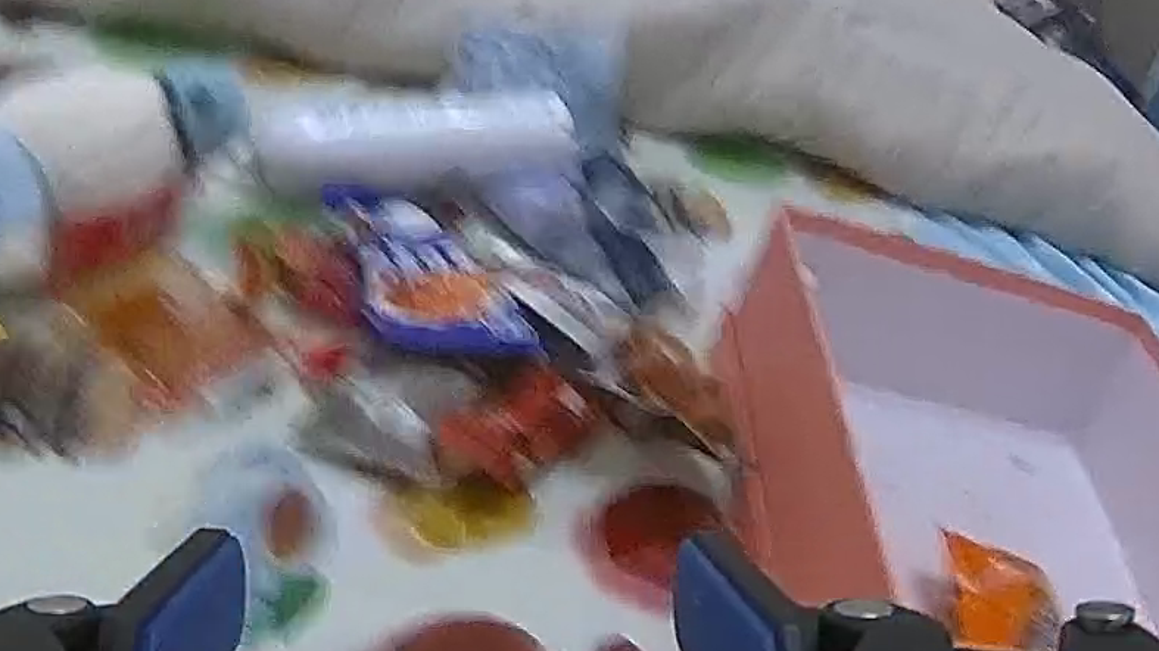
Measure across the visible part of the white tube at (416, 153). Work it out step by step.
True size ≈ 6.5 cm
Edges: (412, 95), (419, 189)
Apparent size = √((419 - 412)² + (189 - 95)²) = 94 px
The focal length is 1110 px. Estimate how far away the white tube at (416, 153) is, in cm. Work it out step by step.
Distance = focal length · true size / apparent size = 1110 · 6.5 / 94 = 76.8 cm
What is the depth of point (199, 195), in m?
0.714
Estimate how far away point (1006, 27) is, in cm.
124.9
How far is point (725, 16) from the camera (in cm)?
92.9
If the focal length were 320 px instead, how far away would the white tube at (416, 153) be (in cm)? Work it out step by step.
Distance = focal length · true size / apparent size = 320 · 6.5 / 94 = 22.1 cm
